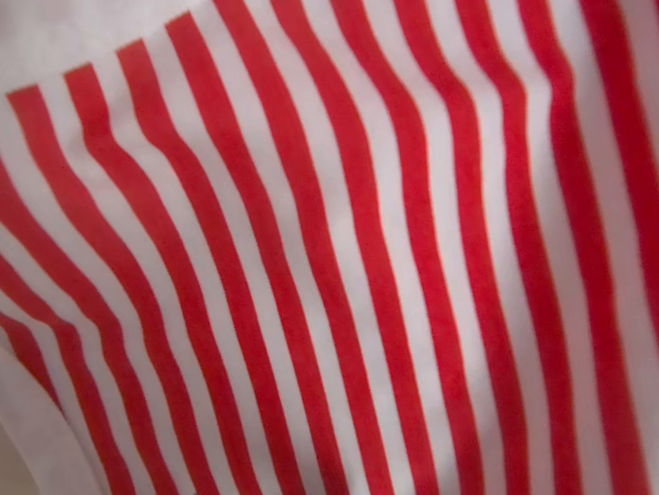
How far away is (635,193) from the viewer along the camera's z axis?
0.082 metres

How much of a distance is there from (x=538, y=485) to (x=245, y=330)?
0.223ft

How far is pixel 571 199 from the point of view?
3.33 inches

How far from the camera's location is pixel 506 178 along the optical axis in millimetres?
86

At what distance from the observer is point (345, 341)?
93mm

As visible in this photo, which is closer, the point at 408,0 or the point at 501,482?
the point at 408,0

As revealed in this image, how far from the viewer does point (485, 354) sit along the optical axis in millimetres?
94

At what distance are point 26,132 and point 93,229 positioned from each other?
0.021m

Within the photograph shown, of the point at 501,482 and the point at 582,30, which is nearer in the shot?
the point at 582,30

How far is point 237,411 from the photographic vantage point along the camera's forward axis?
0.095m

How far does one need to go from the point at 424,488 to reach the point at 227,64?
0.294 ft

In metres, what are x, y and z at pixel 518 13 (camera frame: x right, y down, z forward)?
(0.028, -0.034, 0.078)

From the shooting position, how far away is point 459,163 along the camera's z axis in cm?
8.5

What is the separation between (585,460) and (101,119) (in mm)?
114

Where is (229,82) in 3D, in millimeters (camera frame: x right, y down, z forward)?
(-19, -28, 83)

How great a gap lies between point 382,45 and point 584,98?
33 millimetres

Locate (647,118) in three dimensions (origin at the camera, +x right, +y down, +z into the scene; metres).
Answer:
(0.048, -0.018, 0.079)

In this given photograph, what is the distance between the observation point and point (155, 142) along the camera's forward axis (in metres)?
0.085

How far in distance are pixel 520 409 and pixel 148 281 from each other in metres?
0.079

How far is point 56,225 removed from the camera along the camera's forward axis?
84 millimetres
